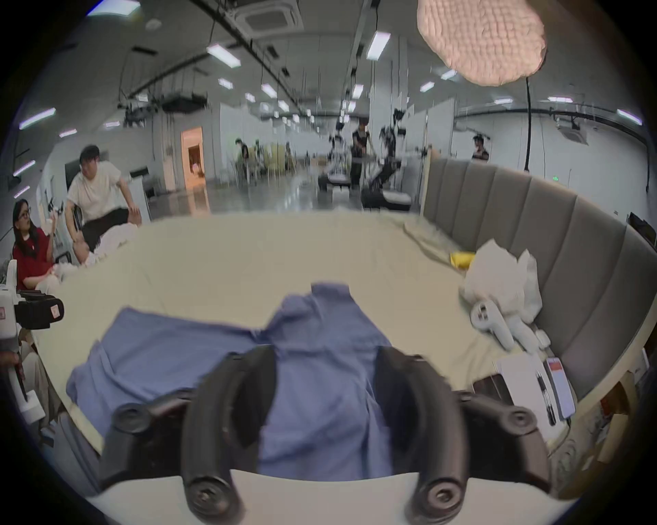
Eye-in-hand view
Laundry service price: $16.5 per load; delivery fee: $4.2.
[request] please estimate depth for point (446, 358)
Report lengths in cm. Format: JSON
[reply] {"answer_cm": 28.5}
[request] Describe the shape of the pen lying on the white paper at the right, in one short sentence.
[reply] The pen is long, thin and straight.
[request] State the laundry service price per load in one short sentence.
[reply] The laundry service costs $16.5 per load.
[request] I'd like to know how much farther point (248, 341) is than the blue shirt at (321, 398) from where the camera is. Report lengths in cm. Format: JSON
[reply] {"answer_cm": 7.8}
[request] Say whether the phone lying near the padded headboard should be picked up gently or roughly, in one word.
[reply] Gently
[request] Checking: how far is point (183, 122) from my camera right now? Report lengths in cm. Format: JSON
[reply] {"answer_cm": 429.3}
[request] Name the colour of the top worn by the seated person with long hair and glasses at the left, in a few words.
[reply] Bright red
